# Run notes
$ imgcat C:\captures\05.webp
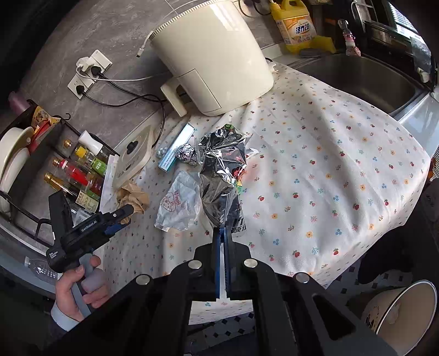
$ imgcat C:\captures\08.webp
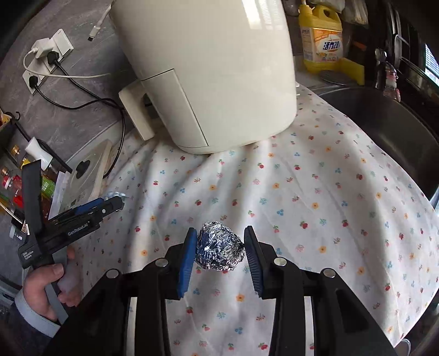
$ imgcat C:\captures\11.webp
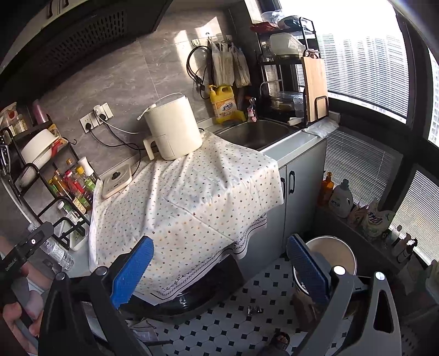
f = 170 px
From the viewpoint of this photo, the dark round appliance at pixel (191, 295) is 29 inches away.
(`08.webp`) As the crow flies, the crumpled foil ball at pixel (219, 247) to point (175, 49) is 7 inches.
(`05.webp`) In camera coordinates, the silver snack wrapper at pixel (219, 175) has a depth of 5 inches.
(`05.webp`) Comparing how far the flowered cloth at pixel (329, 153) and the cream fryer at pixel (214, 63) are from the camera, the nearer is the flowered cloth.
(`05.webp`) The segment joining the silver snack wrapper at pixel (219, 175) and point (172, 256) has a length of 7 inches.
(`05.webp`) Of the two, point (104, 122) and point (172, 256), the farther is point (104, 122).
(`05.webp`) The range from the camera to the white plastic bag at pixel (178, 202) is 11 inches.
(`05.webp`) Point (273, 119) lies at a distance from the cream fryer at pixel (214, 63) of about 6 inches.
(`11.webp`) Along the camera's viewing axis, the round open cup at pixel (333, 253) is 21 inches out.
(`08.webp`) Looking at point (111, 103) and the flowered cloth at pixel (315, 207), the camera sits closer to the flowered cloth at pixel (315, 207).
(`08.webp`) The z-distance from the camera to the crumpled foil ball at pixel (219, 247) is 4 inches.
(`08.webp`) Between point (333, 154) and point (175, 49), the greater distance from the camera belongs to point (333, 154).
